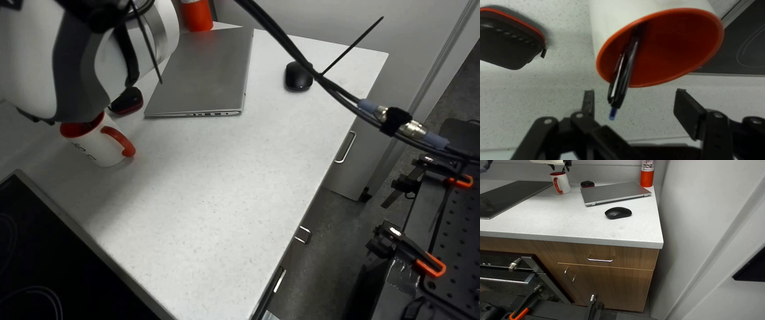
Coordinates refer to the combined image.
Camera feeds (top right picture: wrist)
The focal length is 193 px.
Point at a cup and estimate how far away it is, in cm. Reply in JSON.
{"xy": [628, 5], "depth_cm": 10.6}
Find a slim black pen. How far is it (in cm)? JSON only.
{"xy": [626, 77], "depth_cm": 14.4}
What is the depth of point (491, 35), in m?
0.186
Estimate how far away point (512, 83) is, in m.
0.319
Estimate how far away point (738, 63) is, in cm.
33.7
